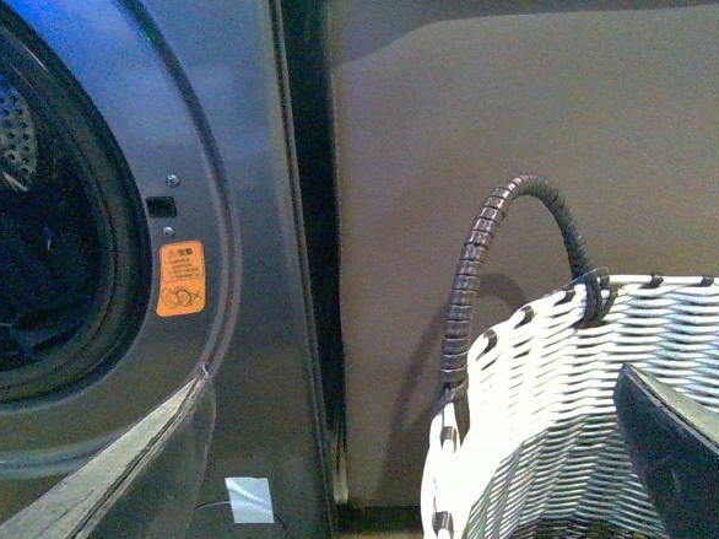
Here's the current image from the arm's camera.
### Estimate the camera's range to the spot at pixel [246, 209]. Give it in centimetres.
33.0cm.

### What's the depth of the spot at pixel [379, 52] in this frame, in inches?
11.7in.

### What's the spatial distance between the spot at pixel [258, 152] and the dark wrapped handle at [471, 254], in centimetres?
16.3cm.

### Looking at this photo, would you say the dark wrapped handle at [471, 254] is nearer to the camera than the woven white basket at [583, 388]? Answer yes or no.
Yes.

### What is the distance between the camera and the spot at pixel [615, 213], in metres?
0.340m.

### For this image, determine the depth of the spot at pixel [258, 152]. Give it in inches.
12.2in.

